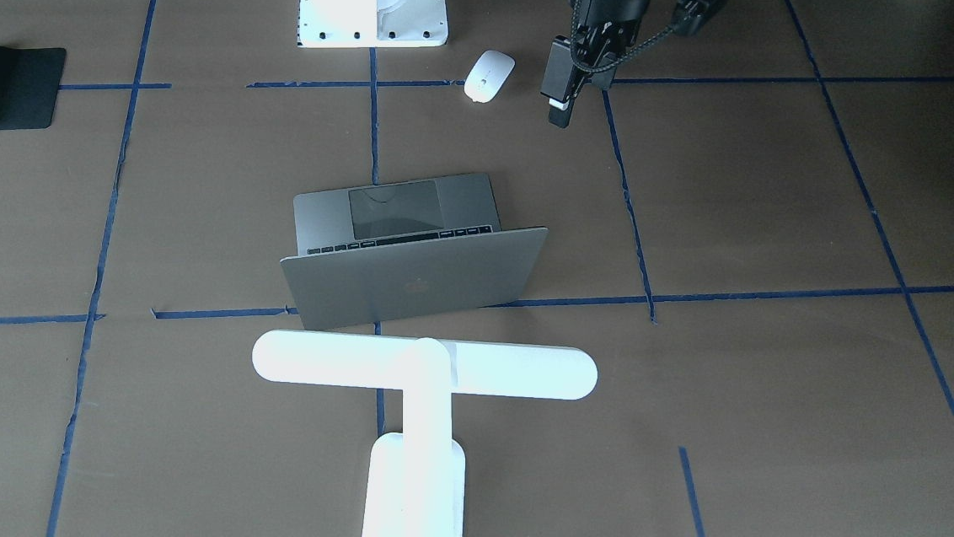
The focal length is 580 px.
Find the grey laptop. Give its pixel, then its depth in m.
(377, 254), 0.652 m
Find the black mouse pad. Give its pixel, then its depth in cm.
(2, 88), 95.9 cm
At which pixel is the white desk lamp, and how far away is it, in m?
(415, 482), 0.422 m
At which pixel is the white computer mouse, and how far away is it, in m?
(489, 73), 0.986 m
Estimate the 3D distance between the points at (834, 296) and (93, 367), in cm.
107.0
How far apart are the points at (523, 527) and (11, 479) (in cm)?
64.2
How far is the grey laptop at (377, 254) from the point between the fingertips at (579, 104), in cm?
27.4
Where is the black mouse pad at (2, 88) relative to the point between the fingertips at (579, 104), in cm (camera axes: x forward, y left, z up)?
32.8, 85.9, 10.3
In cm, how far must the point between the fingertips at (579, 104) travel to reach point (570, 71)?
10.7
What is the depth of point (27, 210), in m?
0.875
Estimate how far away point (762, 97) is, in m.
1.024
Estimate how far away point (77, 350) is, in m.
0.792
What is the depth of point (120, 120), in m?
0.946
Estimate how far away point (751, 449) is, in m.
0.779
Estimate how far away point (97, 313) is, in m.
0.815
